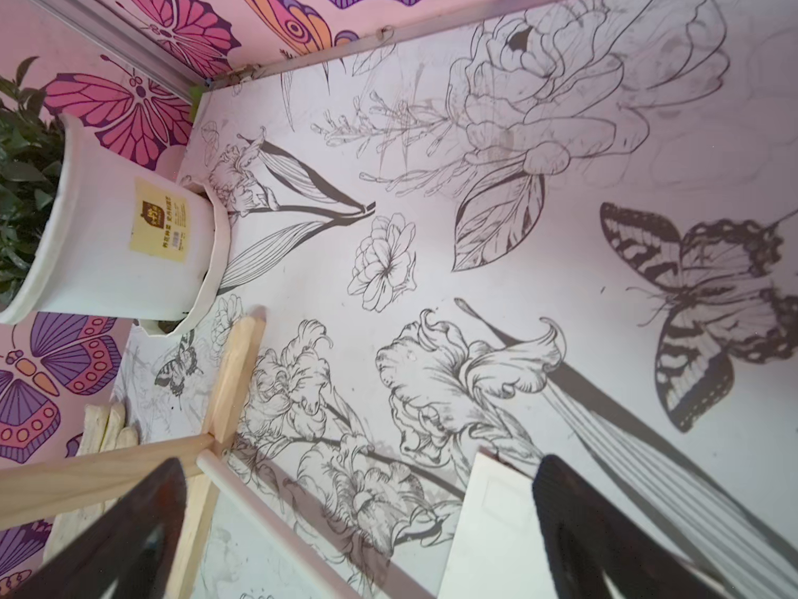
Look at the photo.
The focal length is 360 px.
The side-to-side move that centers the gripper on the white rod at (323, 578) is two centimetres to the left.
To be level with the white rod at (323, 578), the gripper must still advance five centimetres.
